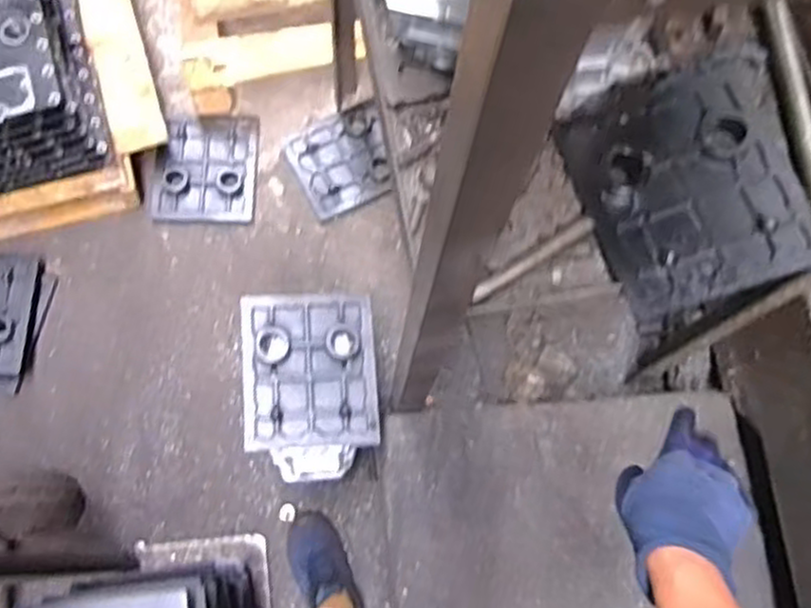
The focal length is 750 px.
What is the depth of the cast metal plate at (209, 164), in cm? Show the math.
Opposite edges: (149, 172), (257, 172)
Physical size ≈ 22.6 cm
Apparent size = 257 − 149 = 108 px
Distance = focal length × physical size ÷ apparent size = 750 × 22.6 ÷ 108 = 156.9 cm
